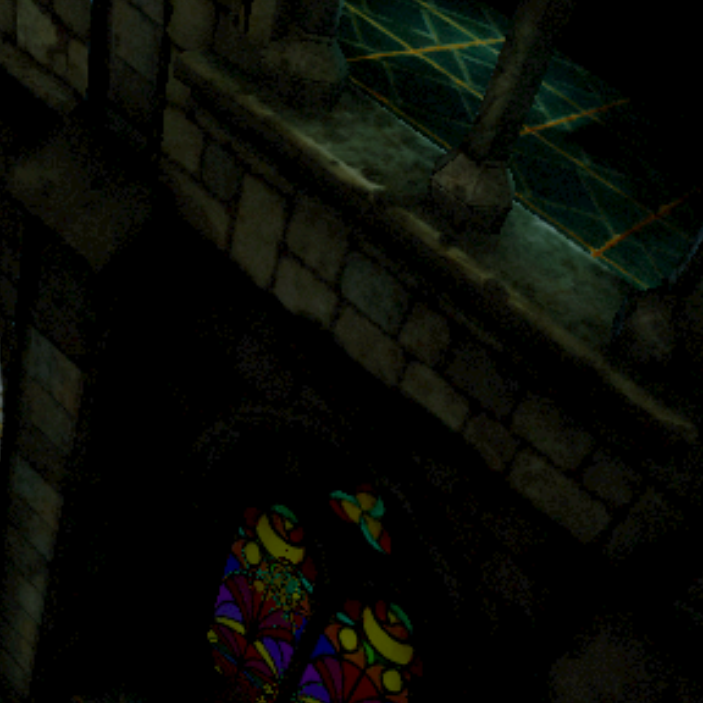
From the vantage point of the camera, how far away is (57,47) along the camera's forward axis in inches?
186

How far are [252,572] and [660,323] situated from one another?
710cm

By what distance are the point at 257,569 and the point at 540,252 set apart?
21.9 ft

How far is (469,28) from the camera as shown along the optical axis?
8.05 metres

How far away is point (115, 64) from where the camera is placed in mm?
4267

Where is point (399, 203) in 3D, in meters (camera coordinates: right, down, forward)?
(0.22, -0.58, 3.17)

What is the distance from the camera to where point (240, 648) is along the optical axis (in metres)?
7.59

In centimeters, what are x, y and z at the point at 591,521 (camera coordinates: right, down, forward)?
(106, 74, 323)

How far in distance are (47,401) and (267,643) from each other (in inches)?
166

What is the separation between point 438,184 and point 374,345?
923 mm

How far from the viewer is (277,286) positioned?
13.2ft

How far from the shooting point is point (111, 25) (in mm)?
4176

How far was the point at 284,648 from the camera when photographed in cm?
834

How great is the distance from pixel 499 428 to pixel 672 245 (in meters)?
3.24

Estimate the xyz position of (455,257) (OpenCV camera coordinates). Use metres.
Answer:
(0.42, -0.35, 3.00)

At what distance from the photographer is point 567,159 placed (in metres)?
6.38

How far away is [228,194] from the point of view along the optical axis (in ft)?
13.2
